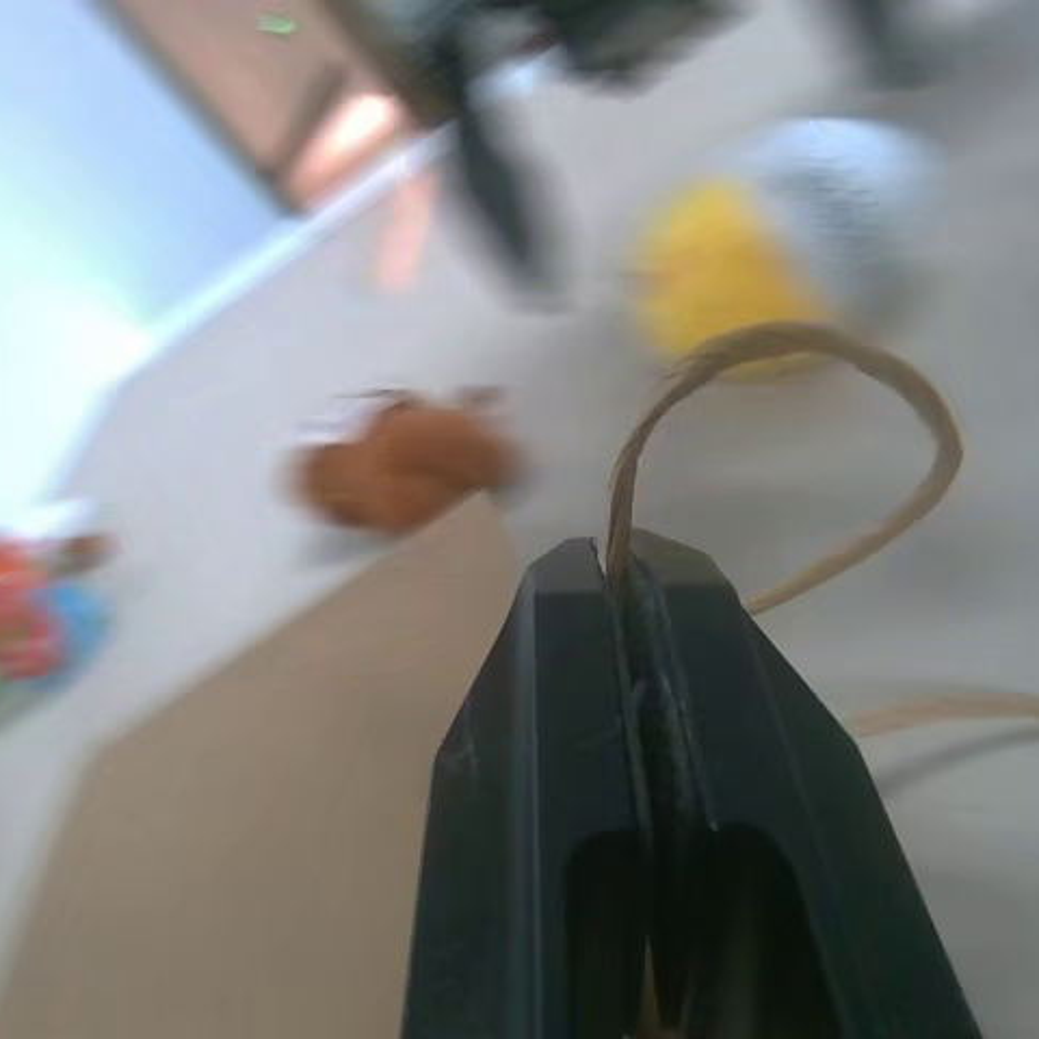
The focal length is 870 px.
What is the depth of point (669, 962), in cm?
6.4
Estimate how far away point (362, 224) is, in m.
0.71
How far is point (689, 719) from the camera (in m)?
0.06
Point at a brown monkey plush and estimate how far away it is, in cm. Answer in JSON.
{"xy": [399, 455], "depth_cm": 32.7}
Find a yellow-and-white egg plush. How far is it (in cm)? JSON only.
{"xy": [799, 228], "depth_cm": 24.6}
